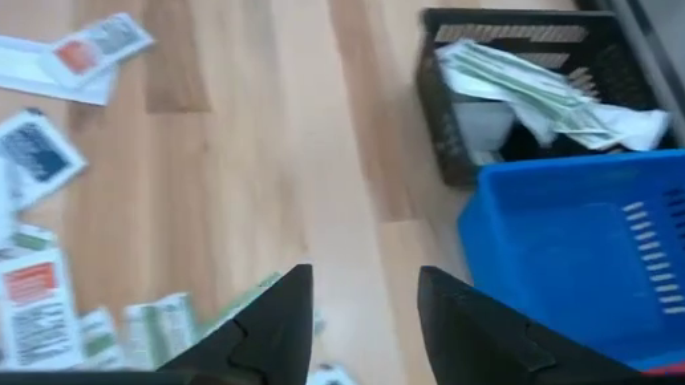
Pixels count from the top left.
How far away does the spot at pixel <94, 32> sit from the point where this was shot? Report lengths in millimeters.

~272 millimeters

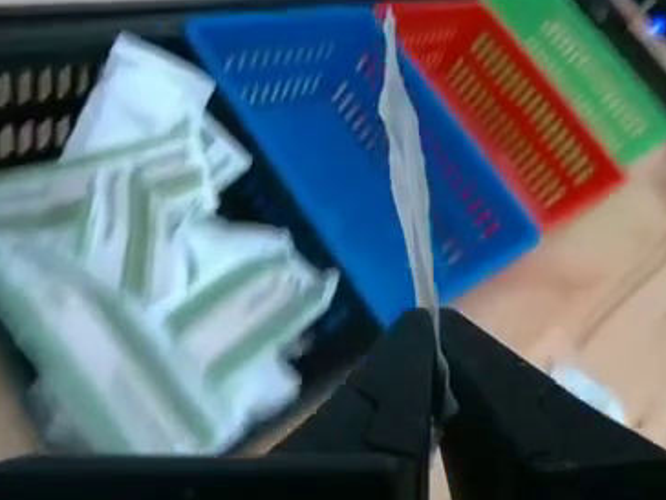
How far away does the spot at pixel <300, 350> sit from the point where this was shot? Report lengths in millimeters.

~235 millimeters

